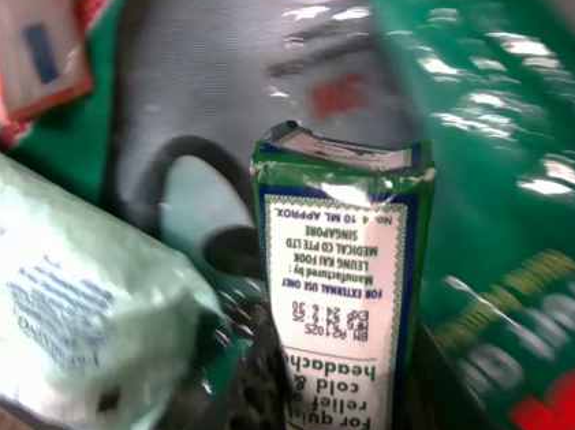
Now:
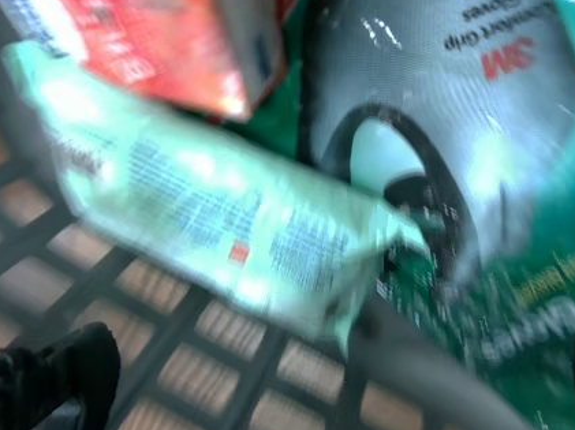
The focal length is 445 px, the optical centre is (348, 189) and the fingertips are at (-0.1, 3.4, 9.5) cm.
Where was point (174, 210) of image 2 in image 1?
out of view
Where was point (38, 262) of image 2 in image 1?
out of view
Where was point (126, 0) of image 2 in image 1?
out of view
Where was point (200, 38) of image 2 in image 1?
out of view
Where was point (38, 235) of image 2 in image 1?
out of view
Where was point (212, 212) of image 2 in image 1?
out of view
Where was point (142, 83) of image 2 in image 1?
out of view
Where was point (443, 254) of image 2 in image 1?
[265, 333]
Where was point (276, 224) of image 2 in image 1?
[18, 266]
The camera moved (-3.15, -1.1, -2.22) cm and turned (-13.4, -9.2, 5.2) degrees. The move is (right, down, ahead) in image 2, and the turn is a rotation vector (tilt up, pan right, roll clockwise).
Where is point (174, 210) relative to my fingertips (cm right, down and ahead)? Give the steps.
Match in image 1: out of view, so can't triangulate
Depth by eye: about 13.2 cm
Right of the camera = (x - centre x) * depth / focal length = (174 - 348) * 13.2 / 445 = -5.2 cm
Down from the camera = (y - centre y) * depth / focal length = (210 - 189) * 13.2 / 445 = 0.6 cm
Offset = (right, down, depth) - fingertips = (-5.2, 0.6, 13.2) - (-0.1, 3.4, 9.5) = (-5.1, -2.8, 3.7) cm
Is that point where the fingertips would close? no
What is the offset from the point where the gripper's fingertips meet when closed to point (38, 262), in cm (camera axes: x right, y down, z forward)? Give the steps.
Match in image 1: out of view, so can't triangulate
Depth by eye: about 17.2 cm
Right of the camera = (x - centre x) * depth / focal length = (38 - 348) * 17.2 / 445 = -12.0 cm
Down from the camera = (y - centre y) * depth / focal length = (262 - 189) * 17.2 / 445 = 2.8 cm
Offset = (right, down, depth) - fingertips = (-12.0, 2.8, 17.2) - (-0.1, 3.4, 9.5) = (-11.9, -0.6, 7.7) cm
Is that point where the fingertips would close? no
